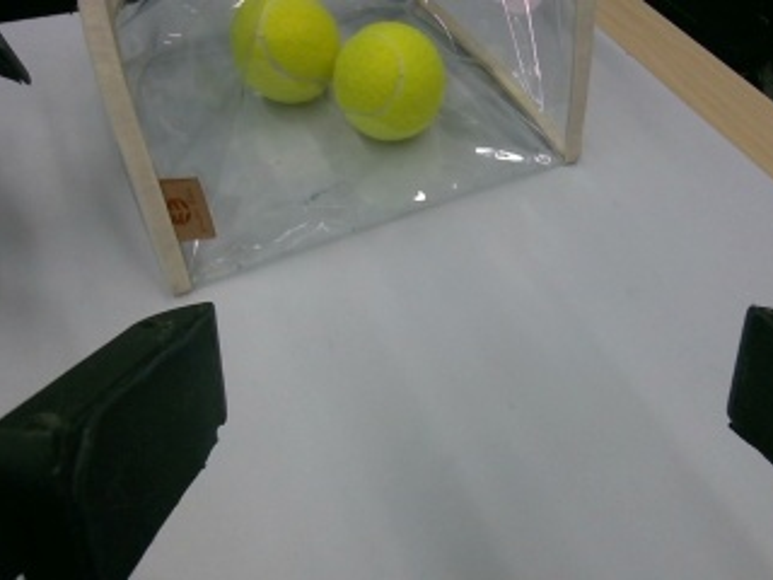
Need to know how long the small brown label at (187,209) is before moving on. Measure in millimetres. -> 30 mm
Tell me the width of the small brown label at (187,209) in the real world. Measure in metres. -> 0.018 m
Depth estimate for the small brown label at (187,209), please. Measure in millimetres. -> 241 mm
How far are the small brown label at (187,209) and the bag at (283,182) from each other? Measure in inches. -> 3.1 in
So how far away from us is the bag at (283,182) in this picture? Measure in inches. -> 12.2 in
